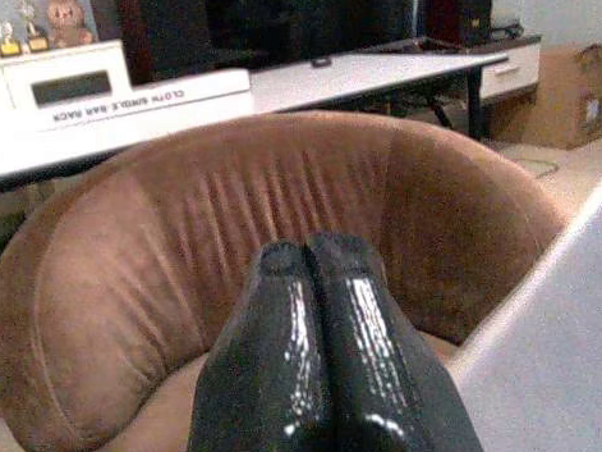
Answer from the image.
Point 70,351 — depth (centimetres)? 68.6 cm
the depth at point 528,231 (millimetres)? 768 mm
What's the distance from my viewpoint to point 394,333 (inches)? 2.7 in
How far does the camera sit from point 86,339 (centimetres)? 71.2 cm
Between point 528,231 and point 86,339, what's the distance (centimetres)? 64.4 cm
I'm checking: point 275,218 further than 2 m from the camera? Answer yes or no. no
